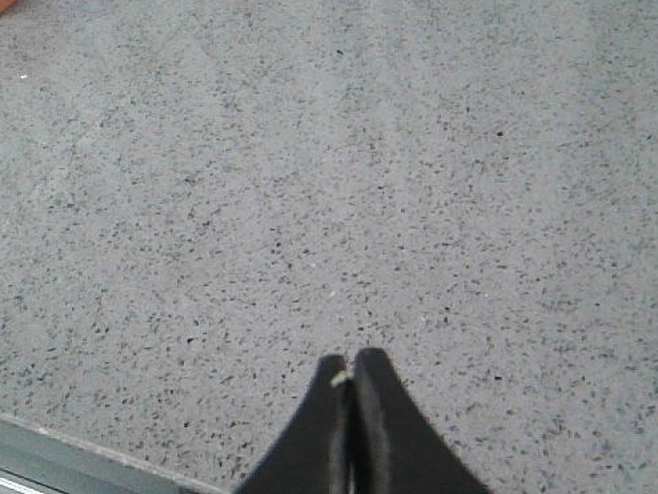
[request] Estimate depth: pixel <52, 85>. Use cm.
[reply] 43.3 centimeters
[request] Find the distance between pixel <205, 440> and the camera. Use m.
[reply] 0.260 meters
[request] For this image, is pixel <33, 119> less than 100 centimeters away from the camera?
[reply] Yes
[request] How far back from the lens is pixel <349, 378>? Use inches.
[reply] 4.1 inches
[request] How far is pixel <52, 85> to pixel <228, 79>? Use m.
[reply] 0.118 meters
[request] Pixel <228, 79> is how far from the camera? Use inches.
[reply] 16.3 inches
